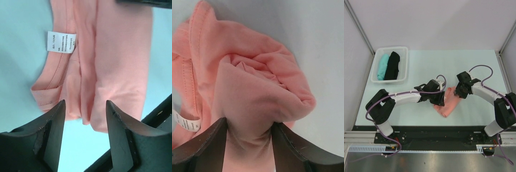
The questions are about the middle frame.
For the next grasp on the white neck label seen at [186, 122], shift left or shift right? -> left
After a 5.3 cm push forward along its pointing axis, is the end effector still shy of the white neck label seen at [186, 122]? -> no
